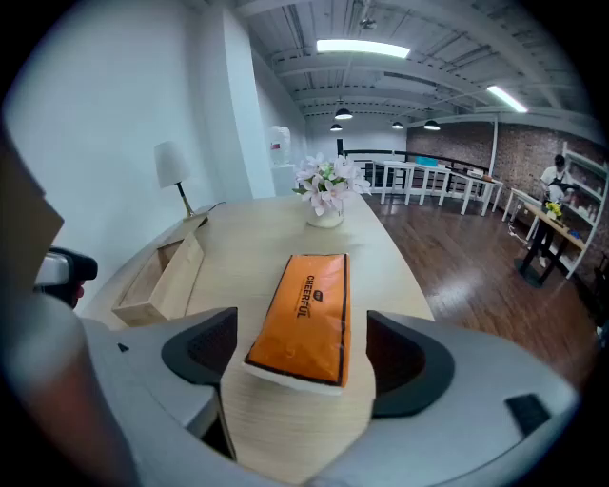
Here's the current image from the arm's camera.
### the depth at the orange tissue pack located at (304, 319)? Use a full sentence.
The orange tissue pack located at (304, 319) sits 0.119 m from the camera.

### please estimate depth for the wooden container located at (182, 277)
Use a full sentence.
The distance from the camera to the wooden container located at (182, 277) is 0.233 m.

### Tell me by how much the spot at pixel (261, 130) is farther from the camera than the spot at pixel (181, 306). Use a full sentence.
Taking the spot at pixel (181, 306) as the reference, the spot at pixel (261, 130) is farther away by 0.982 m.

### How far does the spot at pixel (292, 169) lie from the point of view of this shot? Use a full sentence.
The depth of the spot at pixel (292, 169) is 1.573 m.

